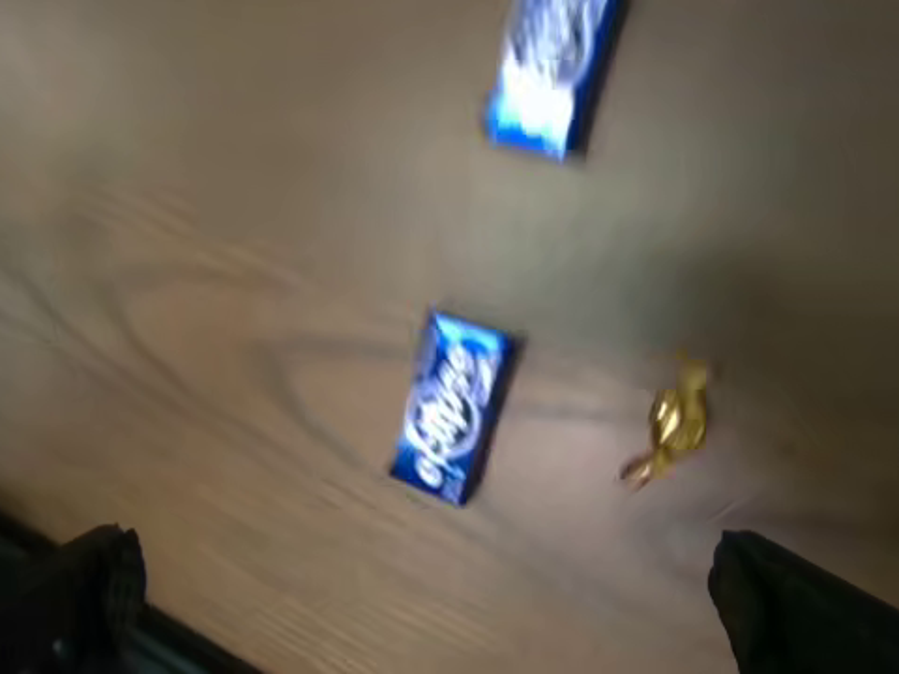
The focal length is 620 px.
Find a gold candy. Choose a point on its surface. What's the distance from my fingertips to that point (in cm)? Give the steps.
Where the fingertips would meet: pixel (435, 531), depth ≈ 9.9 cm
Gold candy: pixel (675, 422), depth ≈ 23.4 cm
Forward = object depth - fingertip depth = 23.4 - 9.9 = 13.5 cm
Right of the fingertips ≈ 9.2 cm
Down from the fingertips ≈ 0.0 cm
Distance = √(forward² + right² + down²) = √(13.5² + 9.2² + 0.0²) = 16.3 cm
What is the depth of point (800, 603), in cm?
7.9
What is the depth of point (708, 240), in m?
0.232
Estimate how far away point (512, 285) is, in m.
0.261
